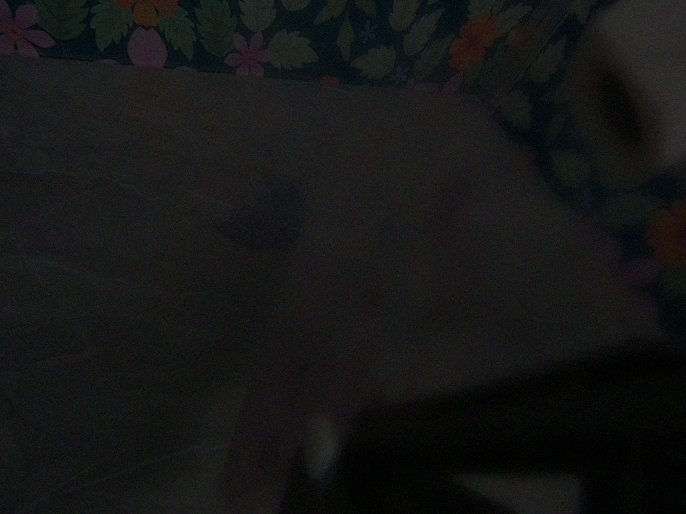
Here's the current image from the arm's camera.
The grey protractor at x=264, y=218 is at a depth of 0.339 metres.
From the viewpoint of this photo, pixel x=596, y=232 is 0.601 metres away.
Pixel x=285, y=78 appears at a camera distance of 0.506 metres.
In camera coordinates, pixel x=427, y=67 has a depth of 0.602 metres.
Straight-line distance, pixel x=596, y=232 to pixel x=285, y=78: 0.541 metres.
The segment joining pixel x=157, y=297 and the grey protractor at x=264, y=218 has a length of 0.120 metres.
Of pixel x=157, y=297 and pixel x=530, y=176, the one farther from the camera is pixel x=530, y=176.
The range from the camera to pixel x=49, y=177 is 0.278 metres.
